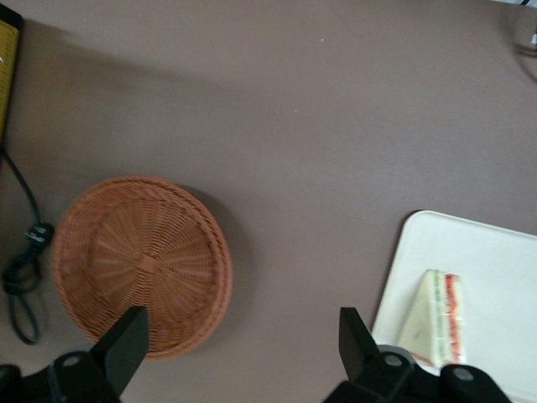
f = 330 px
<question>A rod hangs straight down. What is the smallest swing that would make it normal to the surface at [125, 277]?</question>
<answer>2 deg</answer>
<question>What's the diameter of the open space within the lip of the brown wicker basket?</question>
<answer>10.6 inches</answer>
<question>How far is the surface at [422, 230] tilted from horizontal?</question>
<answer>1 deg</answer>
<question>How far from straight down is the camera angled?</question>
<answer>7 deg</answer>
